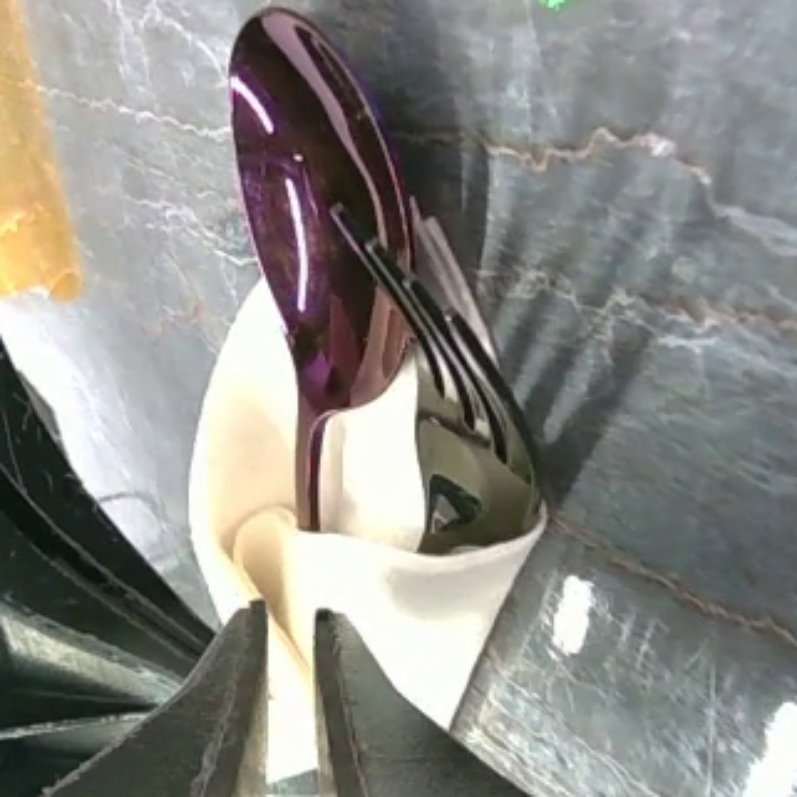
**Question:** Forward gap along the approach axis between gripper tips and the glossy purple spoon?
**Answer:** 27 mm

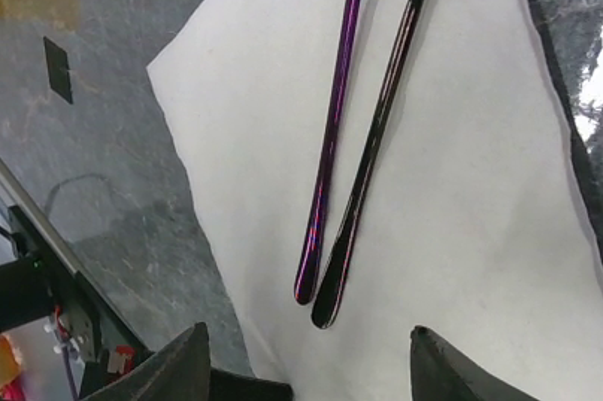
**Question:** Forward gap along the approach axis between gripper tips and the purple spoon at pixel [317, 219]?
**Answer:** 85 mm

